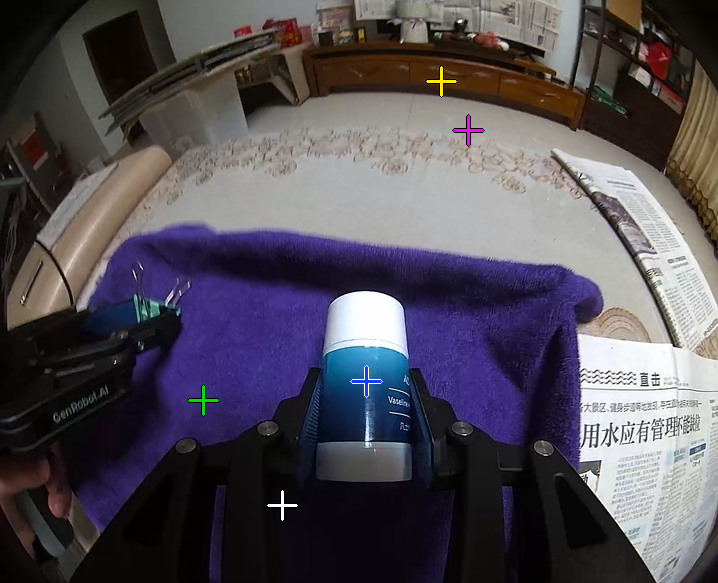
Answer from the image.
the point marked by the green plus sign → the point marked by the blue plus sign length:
10.3 centimeters
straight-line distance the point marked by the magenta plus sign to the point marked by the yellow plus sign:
53.3 centimeters
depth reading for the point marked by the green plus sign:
13.2 centimeters
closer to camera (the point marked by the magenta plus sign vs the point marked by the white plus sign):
the point marked by the white plus sign
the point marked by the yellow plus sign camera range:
122.6 centimeters
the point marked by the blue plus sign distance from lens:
9.5 centimeters
